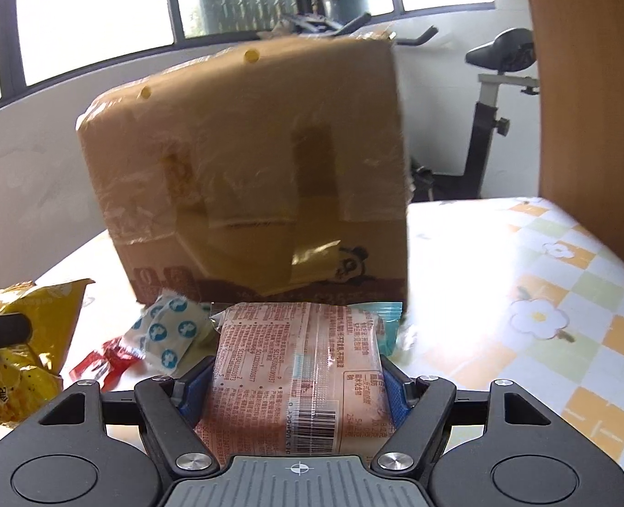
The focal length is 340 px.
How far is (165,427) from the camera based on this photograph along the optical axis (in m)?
0.064

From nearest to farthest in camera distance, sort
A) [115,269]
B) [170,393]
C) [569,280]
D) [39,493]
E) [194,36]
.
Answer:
[39,493]
[170,393]
[569,280]
[115,269]
[194,36]

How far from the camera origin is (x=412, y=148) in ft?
4.606

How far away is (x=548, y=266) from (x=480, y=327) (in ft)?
0.471

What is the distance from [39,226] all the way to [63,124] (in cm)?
37.8

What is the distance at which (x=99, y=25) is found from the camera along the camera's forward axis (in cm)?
99.6

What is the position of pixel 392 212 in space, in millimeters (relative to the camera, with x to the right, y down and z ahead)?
(59, -30, 247)

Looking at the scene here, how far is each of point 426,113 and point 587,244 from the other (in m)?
1.093

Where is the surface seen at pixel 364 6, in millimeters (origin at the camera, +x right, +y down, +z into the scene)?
(277, -1252, 1386)

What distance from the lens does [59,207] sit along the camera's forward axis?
98.4 centimetres

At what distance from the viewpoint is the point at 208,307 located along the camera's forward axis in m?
0.308

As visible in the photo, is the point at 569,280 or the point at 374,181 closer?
the point at 374,181

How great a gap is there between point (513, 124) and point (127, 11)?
1.601 m

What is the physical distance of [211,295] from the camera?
0.322 meters

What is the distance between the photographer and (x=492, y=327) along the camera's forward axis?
0.249 meters

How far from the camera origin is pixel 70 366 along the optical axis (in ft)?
0.910

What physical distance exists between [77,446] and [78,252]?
71.3cm

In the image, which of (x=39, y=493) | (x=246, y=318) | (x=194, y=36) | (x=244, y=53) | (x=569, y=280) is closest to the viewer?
(x=39, y=493)

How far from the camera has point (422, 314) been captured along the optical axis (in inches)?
11.15

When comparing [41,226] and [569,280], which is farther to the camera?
[41,226]

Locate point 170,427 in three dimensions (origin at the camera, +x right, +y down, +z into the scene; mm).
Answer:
(-31, 38, 64)

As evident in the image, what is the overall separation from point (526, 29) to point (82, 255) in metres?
1.157

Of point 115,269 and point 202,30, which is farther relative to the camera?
point 202,30
